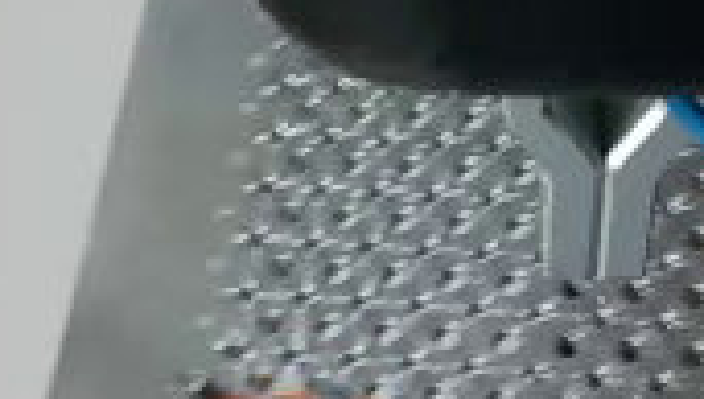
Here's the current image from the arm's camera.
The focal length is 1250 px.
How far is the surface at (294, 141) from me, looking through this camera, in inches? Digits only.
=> 17.6
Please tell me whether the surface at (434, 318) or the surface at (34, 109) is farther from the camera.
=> surface at (34, 109)
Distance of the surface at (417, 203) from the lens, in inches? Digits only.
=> 16.8
